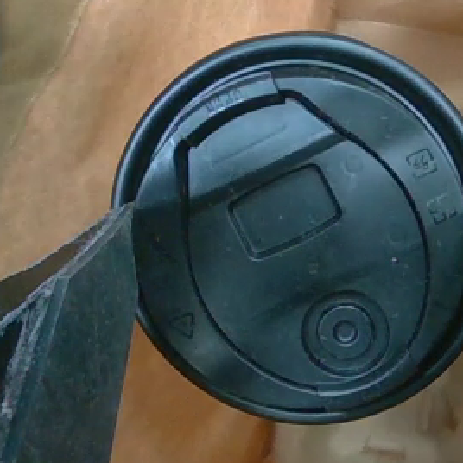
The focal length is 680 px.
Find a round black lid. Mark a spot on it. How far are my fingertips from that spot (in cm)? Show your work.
Where the fingertips would meet: at (304, 220), depth ≈ 14.9 cm
Round black lid: at (299, 175), depth ≈ 14.1 cm
Forward = object depth - fingertip depth = 14.1 - 14.9 = -0.8 cm
Right of the fingertips ≈ -0.1 cm
Down from the fingertips ≈ -1.0 cm
Total distance = √(forward² + right² + down²) = √((-0.8)² + (-0.1)² + (-1.0)²) = 1.3 cm
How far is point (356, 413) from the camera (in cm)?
14.4
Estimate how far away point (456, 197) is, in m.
0.14
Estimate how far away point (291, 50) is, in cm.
14.4
